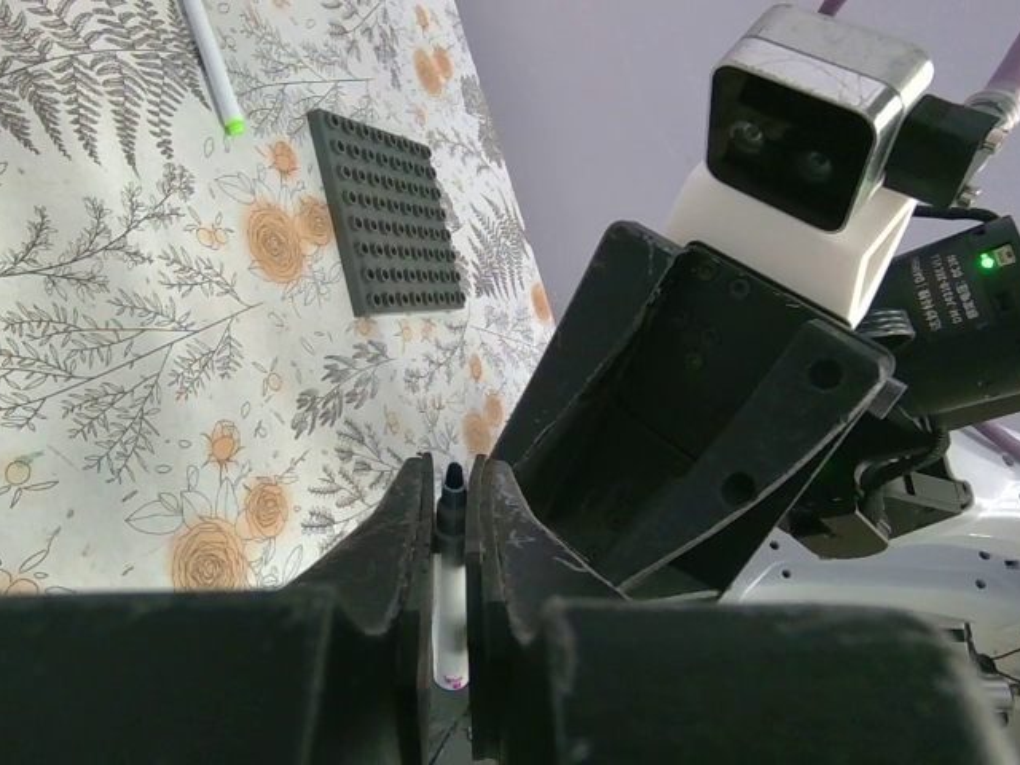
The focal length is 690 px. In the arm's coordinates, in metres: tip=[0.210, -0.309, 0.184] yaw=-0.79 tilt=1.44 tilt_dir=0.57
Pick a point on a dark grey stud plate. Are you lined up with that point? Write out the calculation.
Dark grey stud plate: at (386, 212)
Where the gripper would land if lowered vertically: (22, 558)
Error right in the image ≈ 0.156 m
Error up in the image ≈ 0.254 m
Image right, in the arm's axes = (cos(yaw), sin(yaw)) = (cos(-0.79), sin(-0.79)) = (0.704, -0.710)
Image up, in the arm's axes = (-sin(yaw), cos(yaw)) = (0.710, 0.704)
Move = error right * image right + error up * image up = 0.156 * (0.704, -0.710) + 0.254 * (0.710, 0.704) = (0.290, 0.068) m
Goal = tip + move = (0.210, -0.309) + (0.290, 0.068) = (0.500, -0.241) m
Distance to move = sqrt(0.290^2 + 0.068^2) = 0.298 m
Lined up (within 0.02 m)? 0.298 >= 0.02, so no
